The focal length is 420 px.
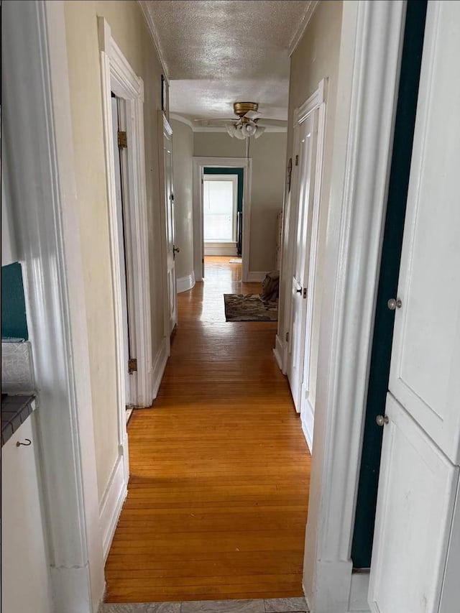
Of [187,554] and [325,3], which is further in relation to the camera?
[187,554]

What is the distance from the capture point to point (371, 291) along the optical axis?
1160 mm

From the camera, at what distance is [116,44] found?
1.24 meters

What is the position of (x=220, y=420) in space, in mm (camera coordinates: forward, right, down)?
(2703, -62, 725)

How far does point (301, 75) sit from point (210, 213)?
8742 mm

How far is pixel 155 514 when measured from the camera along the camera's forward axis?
1899 millimetres

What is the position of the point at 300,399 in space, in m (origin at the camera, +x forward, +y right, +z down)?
(2.71, 0.45, 0.59)

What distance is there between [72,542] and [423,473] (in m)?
1.08

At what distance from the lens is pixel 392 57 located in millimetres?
1013

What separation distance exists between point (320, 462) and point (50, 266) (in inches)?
39.3

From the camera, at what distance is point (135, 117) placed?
2.04 m

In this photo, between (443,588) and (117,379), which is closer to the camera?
(443,588)

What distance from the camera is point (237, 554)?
171 cm

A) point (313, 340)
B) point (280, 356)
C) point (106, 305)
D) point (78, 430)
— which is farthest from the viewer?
point (280, 356)

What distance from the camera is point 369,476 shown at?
1349 mm

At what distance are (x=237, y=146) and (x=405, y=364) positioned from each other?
6.35 metres

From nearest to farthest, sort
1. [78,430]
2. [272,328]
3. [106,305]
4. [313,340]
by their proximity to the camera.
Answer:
1. [78,430]
2. [106,305]
3. [313,340]
4. [272,328]

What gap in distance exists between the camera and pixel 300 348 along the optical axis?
8.92 ft

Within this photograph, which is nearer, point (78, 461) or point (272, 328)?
point (78, 461)

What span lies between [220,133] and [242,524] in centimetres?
619

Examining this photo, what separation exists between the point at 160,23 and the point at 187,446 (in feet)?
6.61

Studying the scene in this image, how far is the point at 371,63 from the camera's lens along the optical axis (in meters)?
1.01

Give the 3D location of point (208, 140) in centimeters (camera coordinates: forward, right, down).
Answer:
(683, -34, -268)
